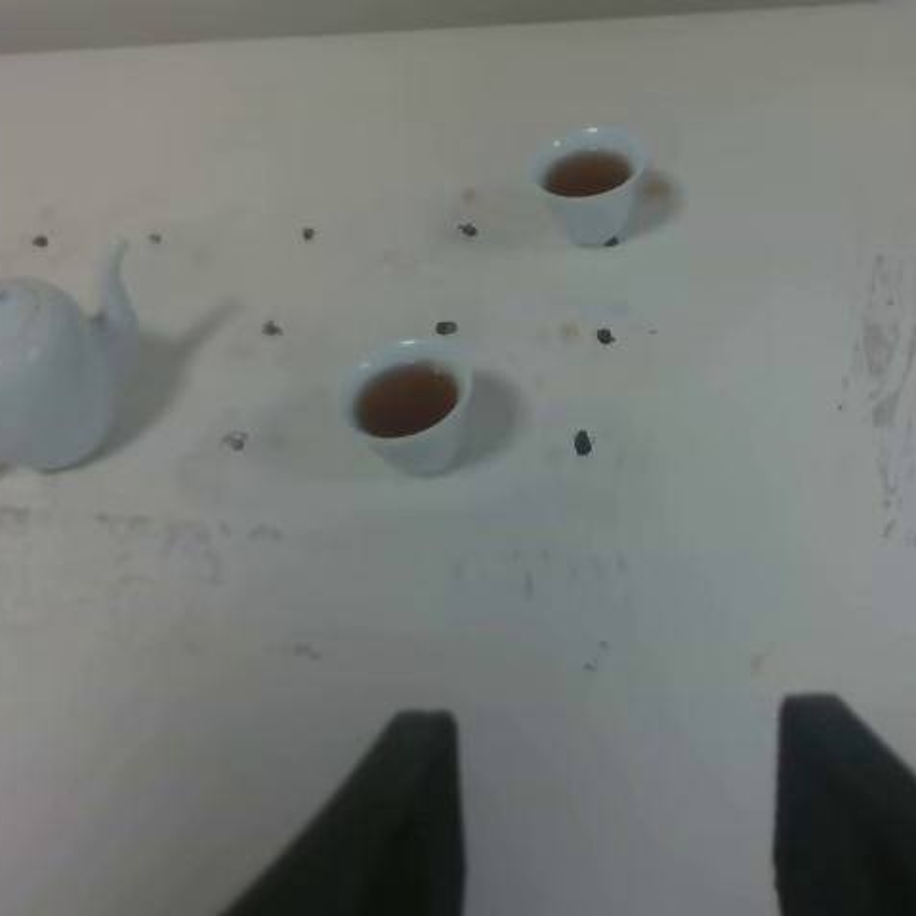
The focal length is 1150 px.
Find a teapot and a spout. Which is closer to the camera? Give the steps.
Teapot: pixel (42, 367), depth ≈ 48.3 cm
Spout: pixel (115, 323), depth ≈ 58.3 cm
Depths: 48.3 < 58.3
Closer: teapot
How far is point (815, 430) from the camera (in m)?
0.476
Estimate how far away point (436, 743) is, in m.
0.108
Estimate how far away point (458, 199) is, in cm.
61.9
